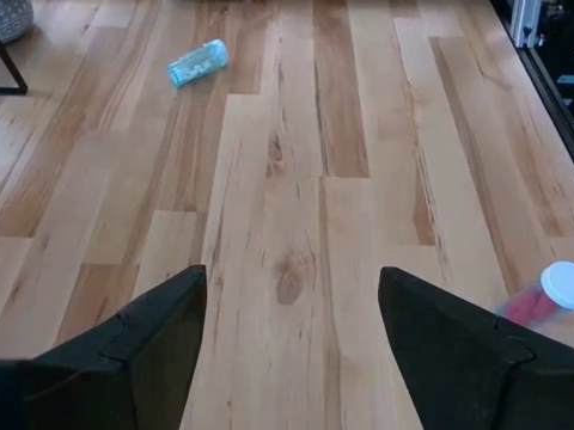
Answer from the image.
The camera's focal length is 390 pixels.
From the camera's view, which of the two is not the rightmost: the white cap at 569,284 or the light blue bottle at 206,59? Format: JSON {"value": "the light blue bottle"}
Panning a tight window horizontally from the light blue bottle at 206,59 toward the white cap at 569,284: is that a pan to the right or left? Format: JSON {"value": "right"}
